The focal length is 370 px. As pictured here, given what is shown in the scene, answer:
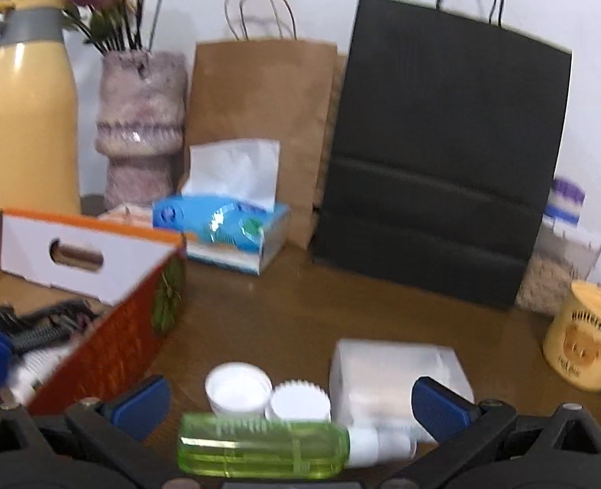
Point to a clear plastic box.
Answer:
[396, 376]

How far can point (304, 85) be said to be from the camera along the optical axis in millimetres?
435

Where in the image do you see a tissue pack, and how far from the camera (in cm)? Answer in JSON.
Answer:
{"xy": [224, 226], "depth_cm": 37.6}

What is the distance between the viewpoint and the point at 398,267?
0.415m

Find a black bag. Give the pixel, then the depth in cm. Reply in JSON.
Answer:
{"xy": [441, 156], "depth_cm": 37.3}

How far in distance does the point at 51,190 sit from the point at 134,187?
14.7 centimetres

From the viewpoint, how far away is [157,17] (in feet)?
1.604

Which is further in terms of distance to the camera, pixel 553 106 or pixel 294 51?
pixel 294 51

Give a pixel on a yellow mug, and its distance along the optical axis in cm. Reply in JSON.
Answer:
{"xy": [596, 336], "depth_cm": 25.9}

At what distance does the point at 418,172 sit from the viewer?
0.383 m

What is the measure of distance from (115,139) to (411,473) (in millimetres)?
504

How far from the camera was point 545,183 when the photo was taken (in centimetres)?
34.8

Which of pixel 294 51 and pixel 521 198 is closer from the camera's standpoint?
pixel 521 198

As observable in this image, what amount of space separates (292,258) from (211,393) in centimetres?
25.3

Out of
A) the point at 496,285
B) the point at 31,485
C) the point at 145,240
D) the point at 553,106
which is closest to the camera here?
the point at 31,485

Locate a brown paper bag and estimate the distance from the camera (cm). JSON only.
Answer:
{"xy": [262, 121], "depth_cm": 45.4}

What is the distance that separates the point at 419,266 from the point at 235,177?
234 mm

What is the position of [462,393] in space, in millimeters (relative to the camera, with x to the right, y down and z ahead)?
(98, 86, 194)

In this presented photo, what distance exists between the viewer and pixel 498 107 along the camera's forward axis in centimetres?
34.2

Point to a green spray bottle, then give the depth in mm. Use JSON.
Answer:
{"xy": [264, 448], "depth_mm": 163}

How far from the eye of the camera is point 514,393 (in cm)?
26.1

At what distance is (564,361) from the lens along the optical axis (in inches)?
11.23

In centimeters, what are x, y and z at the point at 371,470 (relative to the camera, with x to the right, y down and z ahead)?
(4.2, 12.8, 18.2)
